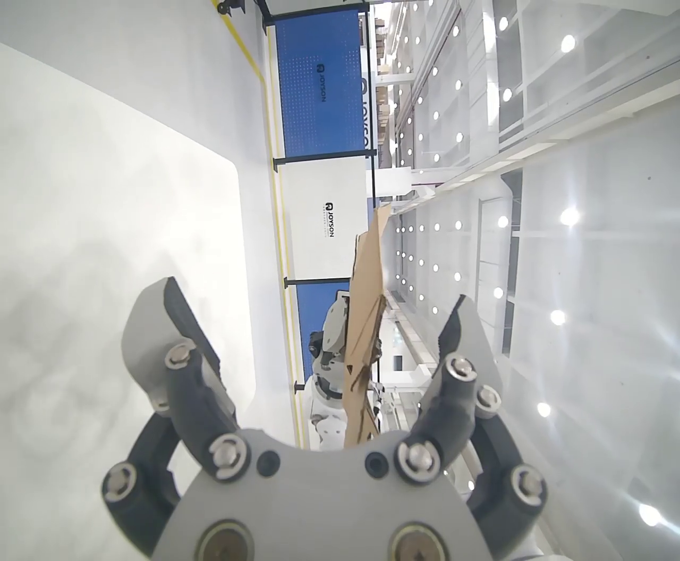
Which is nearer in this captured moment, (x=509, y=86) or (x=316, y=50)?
(x=316, y=50)

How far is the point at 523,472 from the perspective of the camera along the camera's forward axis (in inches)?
2.44

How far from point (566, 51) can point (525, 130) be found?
98.9 centimetres

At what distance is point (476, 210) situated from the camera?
4921 millimetres

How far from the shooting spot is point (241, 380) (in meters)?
0.608

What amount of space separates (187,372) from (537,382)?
17.367 feet

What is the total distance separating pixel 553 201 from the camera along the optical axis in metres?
3.435

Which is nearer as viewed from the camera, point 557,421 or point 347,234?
point 347,234

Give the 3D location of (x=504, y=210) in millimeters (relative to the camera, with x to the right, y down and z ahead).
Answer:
(3134, -1311, 4309)

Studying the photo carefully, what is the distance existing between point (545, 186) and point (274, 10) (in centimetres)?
418.1

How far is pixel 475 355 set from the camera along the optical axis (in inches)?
3.51

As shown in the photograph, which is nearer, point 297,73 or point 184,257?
point 184,257

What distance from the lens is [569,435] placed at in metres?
3.313

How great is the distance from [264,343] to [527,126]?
4599 mm

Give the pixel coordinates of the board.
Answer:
[365,298]

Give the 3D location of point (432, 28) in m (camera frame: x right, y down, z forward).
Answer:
(2.007, -4.784, 4.391)

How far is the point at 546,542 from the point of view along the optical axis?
3.384 meters

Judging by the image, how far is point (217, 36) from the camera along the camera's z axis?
5.438ft
